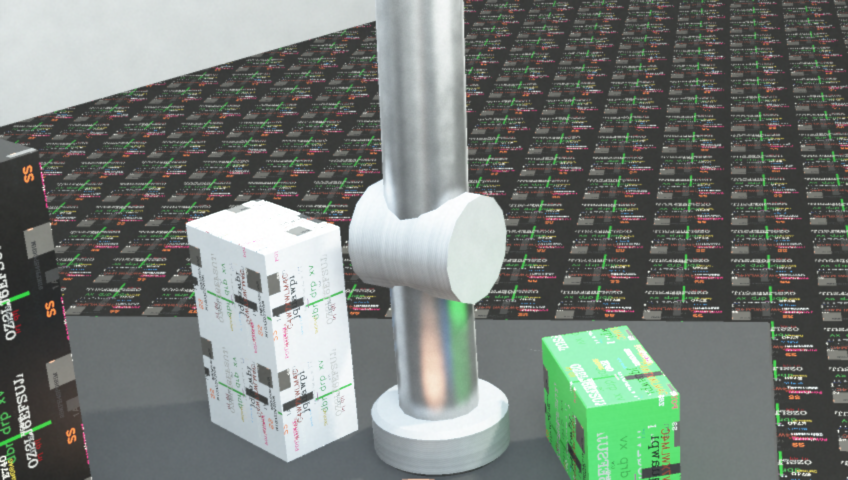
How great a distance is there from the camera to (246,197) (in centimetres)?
364.0

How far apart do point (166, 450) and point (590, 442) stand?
33.1cm

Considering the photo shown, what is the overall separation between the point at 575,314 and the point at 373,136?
3.991 feet

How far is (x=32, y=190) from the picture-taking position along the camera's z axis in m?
0.955

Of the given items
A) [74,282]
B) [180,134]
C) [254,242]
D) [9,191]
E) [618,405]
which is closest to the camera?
[9,191]

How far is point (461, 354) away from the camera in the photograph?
3.690ft

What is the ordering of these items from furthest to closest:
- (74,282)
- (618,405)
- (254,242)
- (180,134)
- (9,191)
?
(180,134)
(74,282)
(254,242)
(618,405)
(9,191)

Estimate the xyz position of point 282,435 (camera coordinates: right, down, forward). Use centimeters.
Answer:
(-10.1, 14.0, 116.0)

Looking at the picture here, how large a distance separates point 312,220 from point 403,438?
6.66 inches

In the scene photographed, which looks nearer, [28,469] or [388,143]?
[28,469]

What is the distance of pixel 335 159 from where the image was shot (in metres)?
3.852

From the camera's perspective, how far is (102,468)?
1.178m

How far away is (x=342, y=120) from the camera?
4147 mm

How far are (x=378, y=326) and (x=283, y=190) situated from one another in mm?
2312

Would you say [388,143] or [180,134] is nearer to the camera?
[388,143]

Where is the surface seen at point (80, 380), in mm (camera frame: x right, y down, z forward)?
(-279, 114, 1320)

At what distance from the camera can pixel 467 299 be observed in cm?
109.5

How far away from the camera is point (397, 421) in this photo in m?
1.139

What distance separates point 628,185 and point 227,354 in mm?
2437

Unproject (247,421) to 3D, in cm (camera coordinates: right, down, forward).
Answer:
(-13.0, 13.3, 119.2)

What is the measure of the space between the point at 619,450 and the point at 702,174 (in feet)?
8.456

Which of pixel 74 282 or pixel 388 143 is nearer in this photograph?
pixel 388 143

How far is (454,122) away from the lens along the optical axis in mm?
1071
